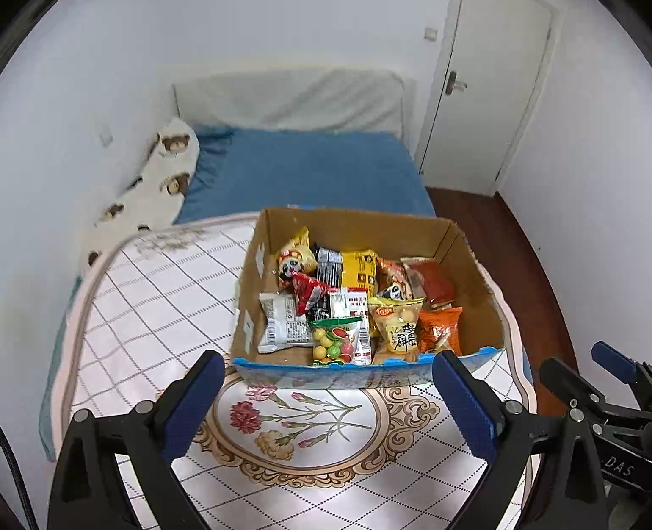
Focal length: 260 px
Input: Tell me which of pixel (120, 342) and the table at (156, 294) sits nearer to the lens.
Output: pixel (120, 342)
Input: Judging from the image, how far is pixel (348, 78) from the orange packet at (442, 330)? (Unit: cm) Round it. Write numbers in words.
Output: one hundred fifty centimetres
Input: How far off is the yellow packet at (359, 267) from whoever took this picture? (Unit: cm) Round it. Write numbers in words.
Output: forty-one centimetres
Input: What distance is the panda-print packet at (294, 260) from the camera at? (Unit: cm) Round it. Write numbers in words.
Output: thirty-nine centimetres
Input: Give the 3D distance separating the panda-print packet at (294, 260) and the table at (156, 294). (Unit: cm) Round it. Write numbers in words.
Output: twenty-four centimetres
Input: If I drew a straight line from pixel (120, 342) to the yellow packet at (359, 267), how long would it be? (Unit: cm) Round it. Write numbers in words.
Output: forty-one centimetres
